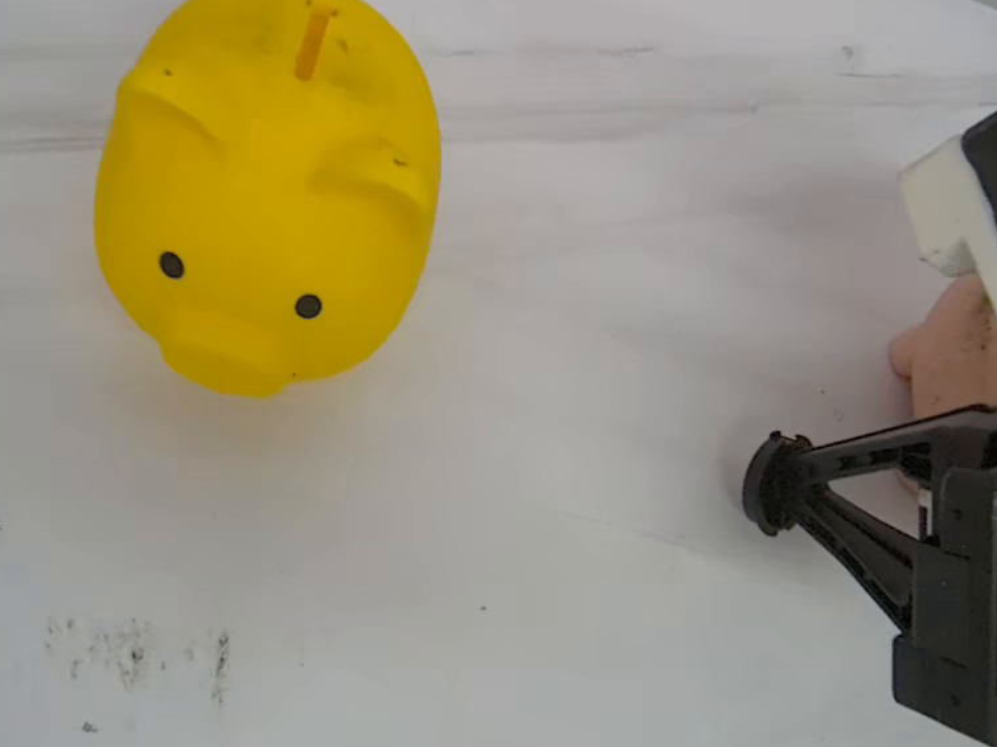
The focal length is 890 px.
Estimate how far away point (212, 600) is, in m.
0.269
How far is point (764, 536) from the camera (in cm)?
32.9
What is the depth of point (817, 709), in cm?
30.8
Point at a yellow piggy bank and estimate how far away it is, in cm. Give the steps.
Location: (267, 181)
Edges: (104, 153), (433, 212)
Apparent size = sqrt((433 - 104)^2 + (212 - 153)^2) = 334 px
Physical size: about 8.6 cm
Distance = focal length * physical size / apparent size = 890 * 8.6 / 334 = 22.9 cm
